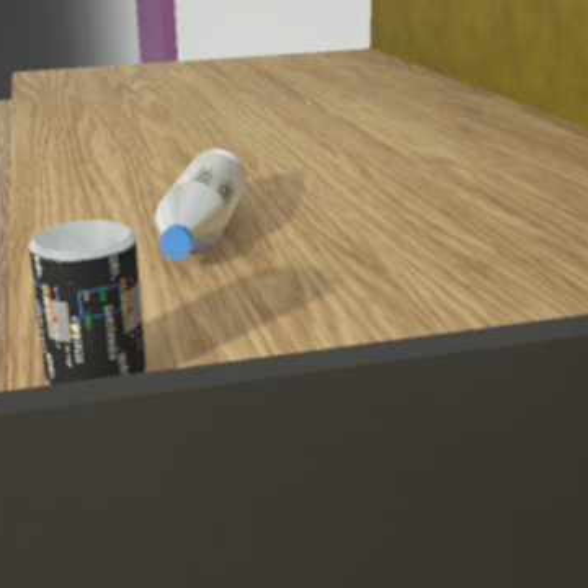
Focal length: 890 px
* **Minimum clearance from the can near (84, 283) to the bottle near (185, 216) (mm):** 153
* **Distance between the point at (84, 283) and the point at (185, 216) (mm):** 259
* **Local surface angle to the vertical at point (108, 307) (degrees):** 0
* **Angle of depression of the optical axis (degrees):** 23
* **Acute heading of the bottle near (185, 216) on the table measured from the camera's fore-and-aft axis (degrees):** 6
